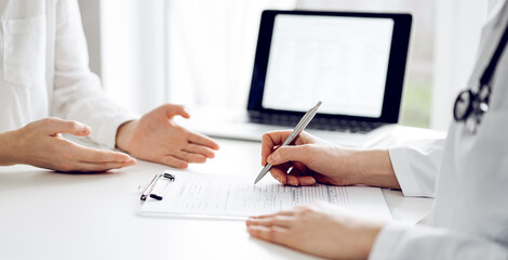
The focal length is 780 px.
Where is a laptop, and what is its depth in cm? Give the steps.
Pixel: (323, 75)
Edges: (198, 120), (408, 49)
Span in pixels = √((408 - 198)² + (120 - 49)²) = 222 px
Actual span ≈ 38.9 cm
Distance from the camera = focal length · actual span / span in pixels = 780 · 38.9 / 222 = 136.7 cm
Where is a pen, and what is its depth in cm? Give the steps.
Pixel: (292, 137)
Edges: (254, 184), (320, 101)
Span in pixels = √((320 - 254)² + (184 - 101)²) = 106 px
Actual span ≈ 14.0 cm
Distance from the camera = focal length · actual span / span in pixels = 780 · 14.0 / 106 = 103.0 cm
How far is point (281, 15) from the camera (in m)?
1.41
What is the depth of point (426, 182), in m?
1.02
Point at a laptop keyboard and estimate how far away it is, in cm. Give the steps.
Pixel: (316, 122)
Edges: (250, 117), (382, 125)
Span in pixels = √((382 - 250)² + (125 - 117)²) = 132 px
Actual span ≈ 22.5 cm
Distance from the camera = focal length · actual span / span in pixels = 780 · 22.5 / 132 = 133.0 cm
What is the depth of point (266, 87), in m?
1.40
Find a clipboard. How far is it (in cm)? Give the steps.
Pixel: (251, 198)
Edges: (147, 198), (383, 198)
Span in pixels = 383 - 147 = 236 px
Actual span ≈ 29.6 cm
Distance from the camera = focal length · actual span / span in pixels = 780 · 29.6 / 236 = 97.8 cm
